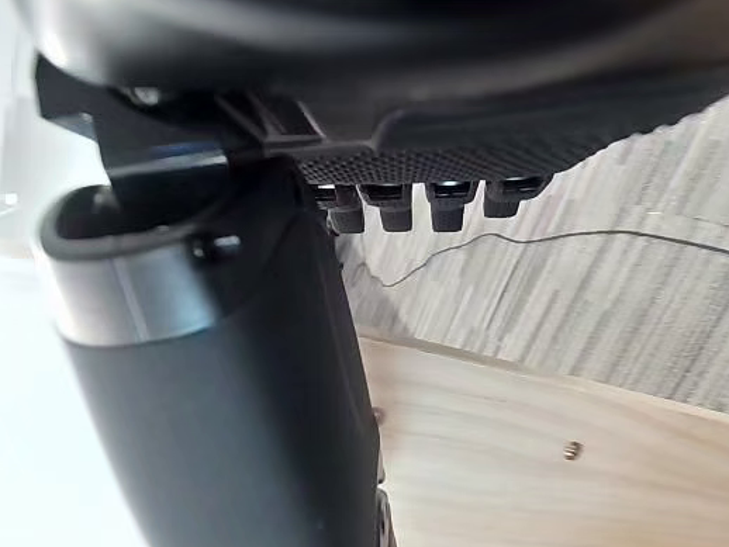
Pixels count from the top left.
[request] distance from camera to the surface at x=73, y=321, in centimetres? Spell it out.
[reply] five centimetres
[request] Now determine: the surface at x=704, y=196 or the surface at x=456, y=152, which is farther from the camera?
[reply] the surface at x=704, y=196
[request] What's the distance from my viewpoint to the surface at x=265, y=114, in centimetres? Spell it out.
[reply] six centimetres
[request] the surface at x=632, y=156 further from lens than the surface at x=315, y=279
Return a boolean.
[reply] true
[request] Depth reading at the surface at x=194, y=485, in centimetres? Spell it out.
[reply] six centimetres
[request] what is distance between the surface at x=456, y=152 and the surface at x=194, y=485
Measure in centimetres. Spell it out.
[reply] six centimetres
